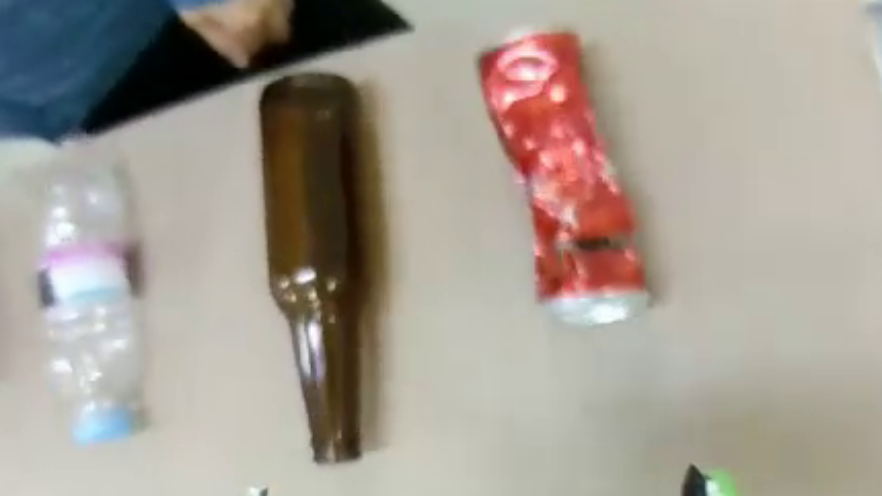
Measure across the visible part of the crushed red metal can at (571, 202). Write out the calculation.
Real size ≈ 13.4 cm
Endpoints: (526, 34), (604, 322)
Apparent size = √((604 - 526)² + (322 - 34)²) = 298 px
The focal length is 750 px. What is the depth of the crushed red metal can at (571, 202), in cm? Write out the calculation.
Depth = focal length · real size / apparent size = 750 · 13.4 / 298 = 33.7 cm
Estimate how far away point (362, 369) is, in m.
0.394
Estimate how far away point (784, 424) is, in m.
0.324
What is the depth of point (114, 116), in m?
0.603
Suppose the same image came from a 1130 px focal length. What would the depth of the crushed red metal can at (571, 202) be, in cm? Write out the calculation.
Depth = focal length · real size / apparent size = 1130 · 13.4 / 298 = 50.8 cm
